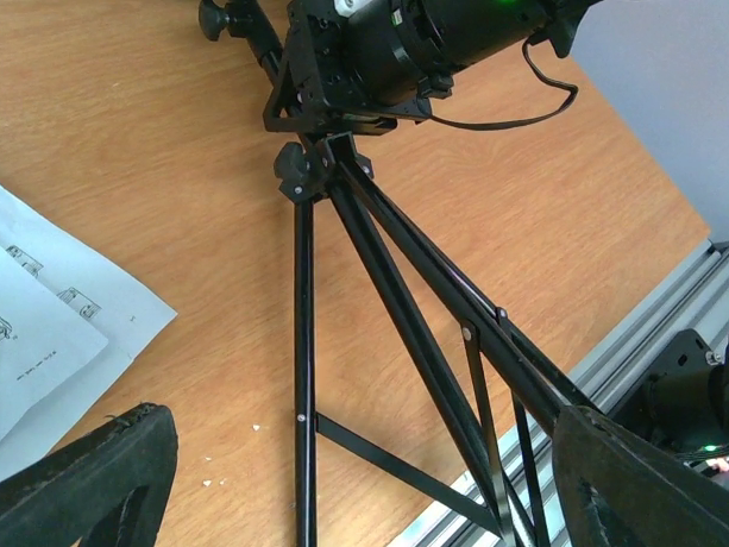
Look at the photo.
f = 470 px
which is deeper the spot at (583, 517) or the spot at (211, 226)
The spot at (211, 226)
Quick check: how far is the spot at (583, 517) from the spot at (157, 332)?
Roughly 0.284 m
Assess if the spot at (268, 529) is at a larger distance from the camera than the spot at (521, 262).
Nope
